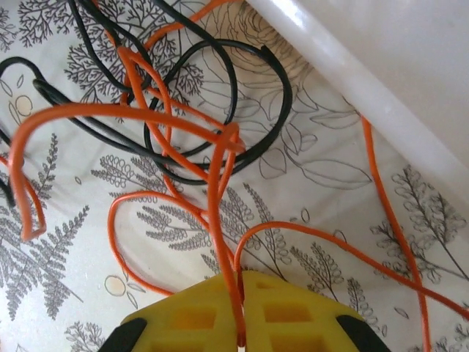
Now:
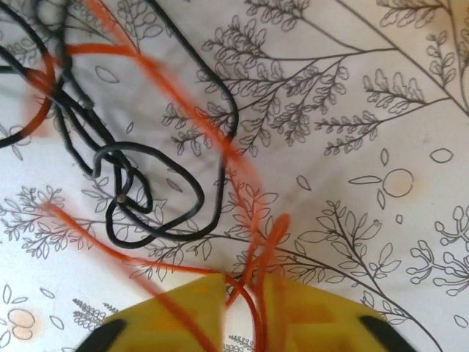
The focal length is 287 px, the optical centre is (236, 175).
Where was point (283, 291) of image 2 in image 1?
on the gripper
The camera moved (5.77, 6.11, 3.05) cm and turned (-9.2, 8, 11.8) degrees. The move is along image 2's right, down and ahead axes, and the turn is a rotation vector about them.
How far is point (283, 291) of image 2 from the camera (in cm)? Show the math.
Match in image 1: it moves with the camera, so can't triangulate
Depth by eye ≈ 7.6 cm
